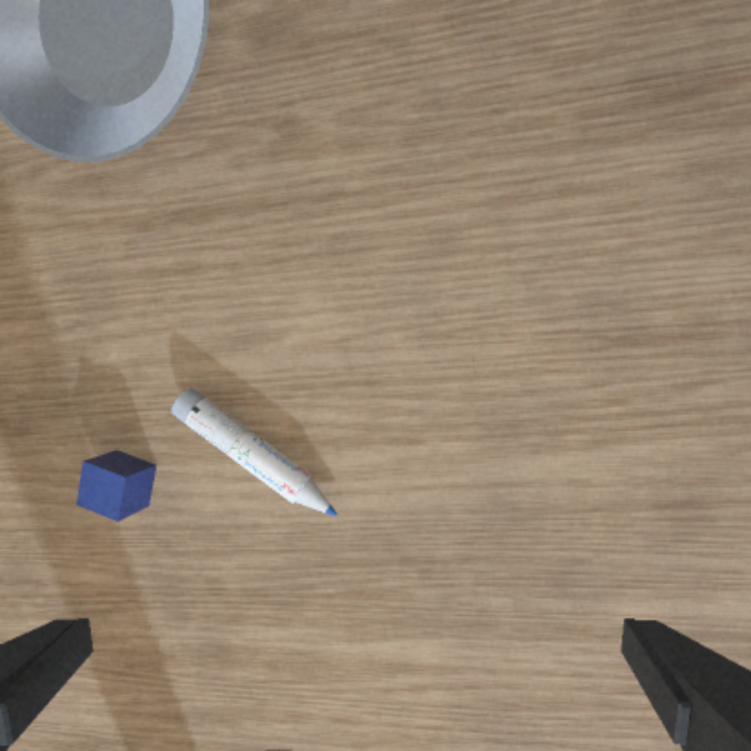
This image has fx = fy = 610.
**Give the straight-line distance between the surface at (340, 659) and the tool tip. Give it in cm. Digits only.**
27.7

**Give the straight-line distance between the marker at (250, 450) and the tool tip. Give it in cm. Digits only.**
23.7

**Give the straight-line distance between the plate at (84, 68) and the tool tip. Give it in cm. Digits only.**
36.0

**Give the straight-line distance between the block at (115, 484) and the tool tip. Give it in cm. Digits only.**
28.4

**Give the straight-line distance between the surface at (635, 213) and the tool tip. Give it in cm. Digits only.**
25.1

